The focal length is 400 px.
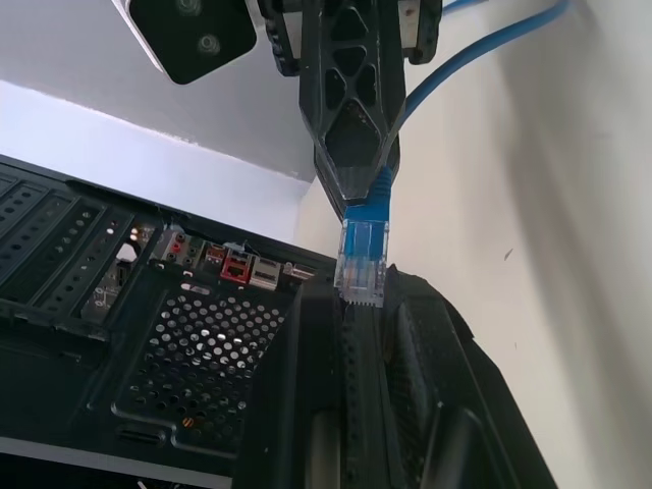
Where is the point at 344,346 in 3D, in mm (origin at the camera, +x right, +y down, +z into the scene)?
(4, 20, 78)

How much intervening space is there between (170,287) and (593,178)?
23.9 centimetres

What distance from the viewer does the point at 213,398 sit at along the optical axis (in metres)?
0.216

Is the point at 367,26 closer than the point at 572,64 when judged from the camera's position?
Yes

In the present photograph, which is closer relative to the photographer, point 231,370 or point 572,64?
point 572,64

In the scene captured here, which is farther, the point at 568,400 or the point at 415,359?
the point at 568,400

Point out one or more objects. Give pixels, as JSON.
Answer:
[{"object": "blue ethernet cable", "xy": [364, 256]}]

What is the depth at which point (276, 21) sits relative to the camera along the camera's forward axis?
0.131 metres

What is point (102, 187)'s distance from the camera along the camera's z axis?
30.5 centimetres

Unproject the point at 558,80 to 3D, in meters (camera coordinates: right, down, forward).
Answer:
(0.116, -0.082, 0.197)

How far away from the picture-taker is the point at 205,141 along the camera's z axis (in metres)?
0.967

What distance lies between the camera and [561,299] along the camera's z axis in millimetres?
158

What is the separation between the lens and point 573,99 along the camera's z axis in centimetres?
18.4

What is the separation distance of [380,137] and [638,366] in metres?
0.107

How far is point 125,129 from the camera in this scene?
2.949 feet

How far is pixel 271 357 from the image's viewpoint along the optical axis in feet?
0.222

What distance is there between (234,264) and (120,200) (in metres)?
0.101

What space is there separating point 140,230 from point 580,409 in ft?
0.913
